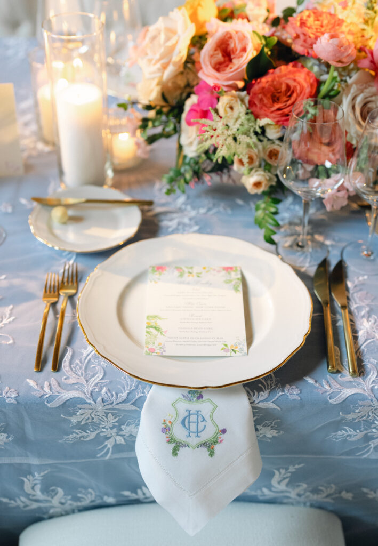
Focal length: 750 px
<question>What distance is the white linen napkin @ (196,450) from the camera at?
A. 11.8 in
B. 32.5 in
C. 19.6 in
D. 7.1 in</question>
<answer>B</answer>
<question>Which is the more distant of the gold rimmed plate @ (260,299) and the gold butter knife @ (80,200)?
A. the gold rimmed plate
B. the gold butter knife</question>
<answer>B</answer>
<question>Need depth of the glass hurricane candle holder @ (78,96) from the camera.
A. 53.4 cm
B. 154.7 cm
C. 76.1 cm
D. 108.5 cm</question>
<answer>D</answer>
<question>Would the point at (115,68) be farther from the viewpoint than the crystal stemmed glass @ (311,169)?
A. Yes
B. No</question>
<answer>A</answer>
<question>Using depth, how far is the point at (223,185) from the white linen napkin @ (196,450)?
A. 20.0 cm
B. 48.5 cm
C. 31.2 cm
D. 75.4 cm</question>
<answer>B</answer>
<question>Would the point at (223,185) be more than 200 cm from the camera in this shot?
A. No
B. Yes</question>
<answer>A</answer>
